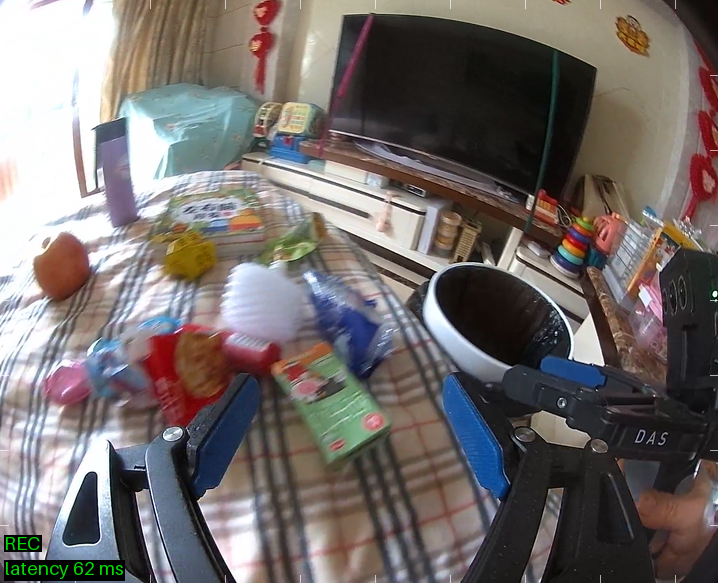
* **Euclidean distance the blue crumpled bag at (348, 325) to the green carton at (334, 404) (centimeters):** 6.7
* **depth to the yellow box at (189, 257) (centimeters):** 28.2
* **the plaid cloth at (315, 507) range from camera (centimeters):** 14.5
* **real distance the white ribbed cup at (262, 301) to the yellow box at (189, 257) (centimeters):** 15.0
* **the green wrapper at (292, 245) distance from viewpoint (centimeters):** 34.3
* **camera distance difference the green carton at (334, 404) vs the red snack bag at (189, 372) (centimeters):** 2.6
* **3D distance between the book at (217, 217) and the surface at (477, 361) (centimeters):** 38.0
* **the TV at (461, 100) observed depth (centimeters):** 99.7
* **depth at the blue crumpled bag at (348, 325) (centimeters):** 22.7
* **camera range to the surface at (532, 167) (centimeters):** 96.2
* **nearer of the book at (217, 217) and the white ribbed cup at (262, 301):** white ribbed cup
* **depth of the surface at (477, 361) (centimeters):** 24.7
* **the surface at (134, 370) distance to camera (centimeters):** 15.5
